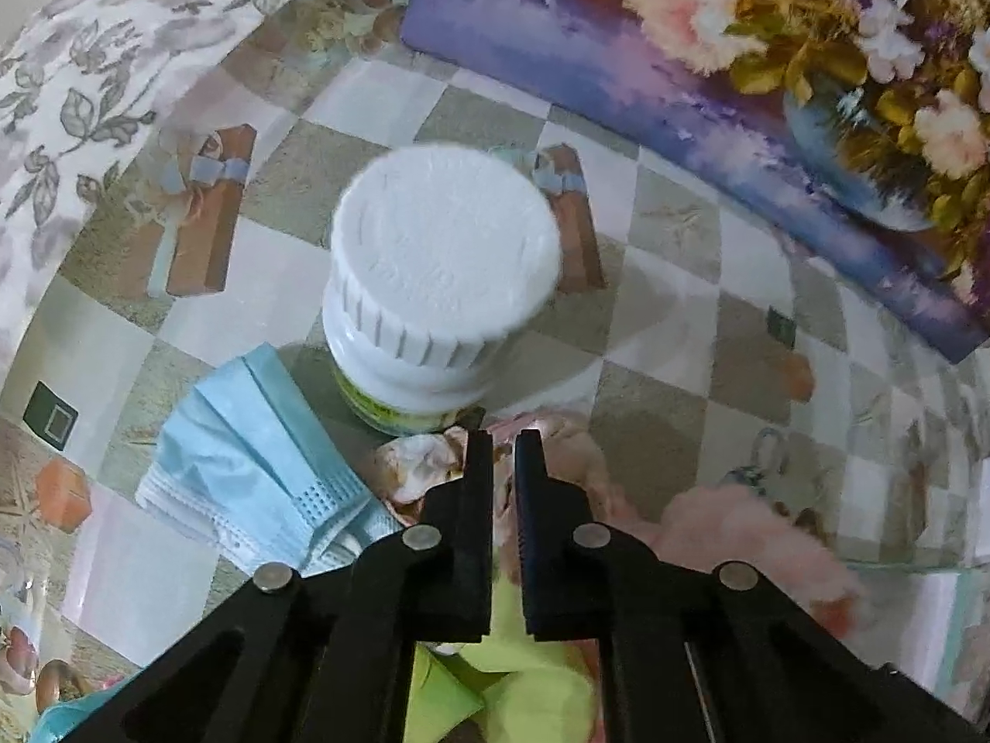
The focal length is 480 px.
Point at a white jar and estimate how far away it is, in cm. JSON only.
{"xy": [445, 242], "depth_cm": 9.6}
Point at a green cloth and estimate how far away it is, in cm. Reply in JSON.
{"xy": [527, 690], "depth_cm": 12.2}
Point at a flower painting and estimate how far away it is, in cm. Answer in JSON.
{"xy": [846, 5], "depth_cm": 16.6}
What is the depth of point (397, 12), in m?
0.275
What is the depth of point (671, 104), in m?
0.252
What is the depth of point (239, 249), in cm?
18.6
